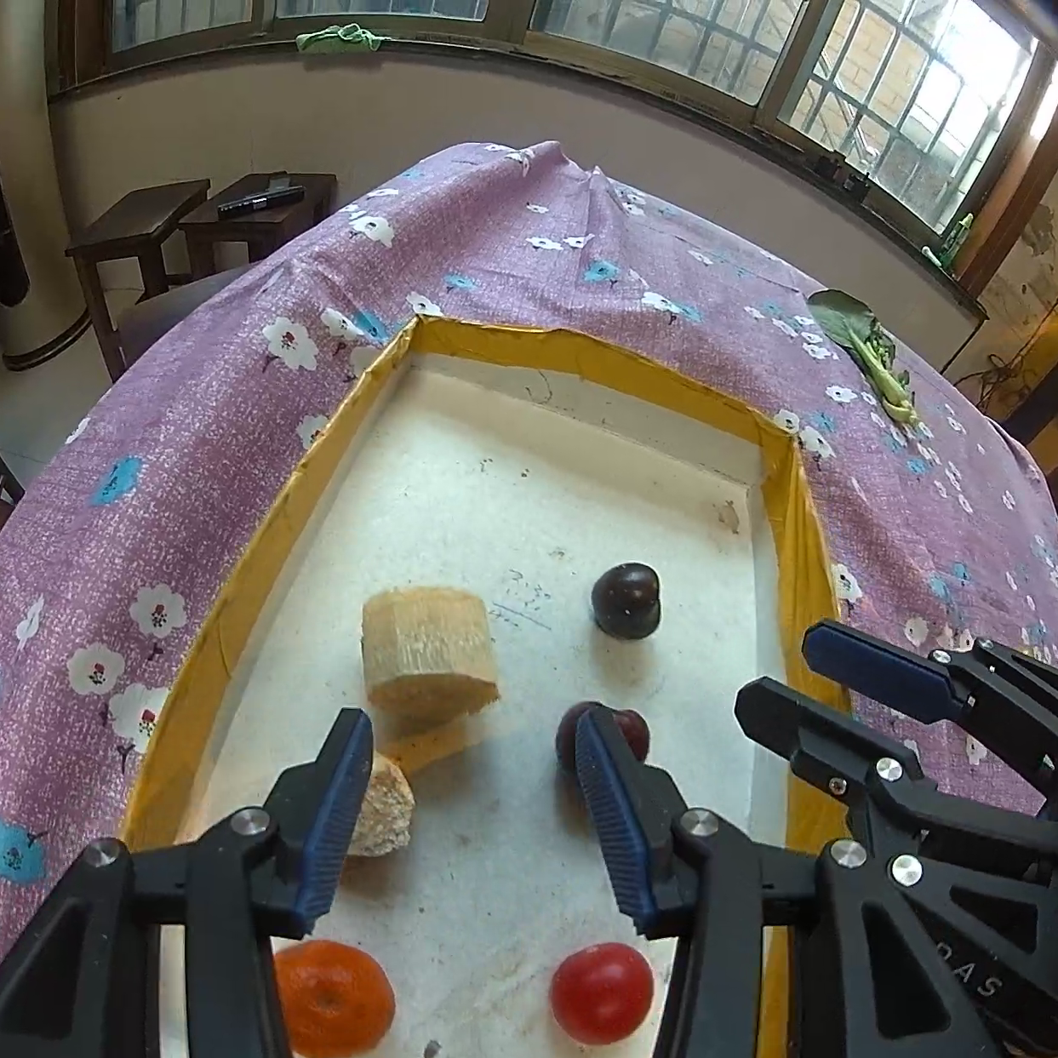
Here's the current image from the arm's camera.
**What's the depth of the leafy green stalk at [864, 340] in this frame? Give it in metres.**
0.365 m.

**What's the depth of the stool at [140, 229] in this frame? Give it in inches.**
30.4 in.

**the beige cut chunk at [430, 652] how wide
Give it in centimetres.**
3.6 cm.

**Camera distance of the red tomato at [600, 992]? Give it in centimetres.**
10.4 cm.

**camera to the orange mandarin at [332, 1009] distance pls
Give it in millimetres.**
91 mm.

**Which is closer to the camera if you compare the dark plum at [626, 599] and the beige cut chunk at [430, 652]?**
The beige cut chunk.

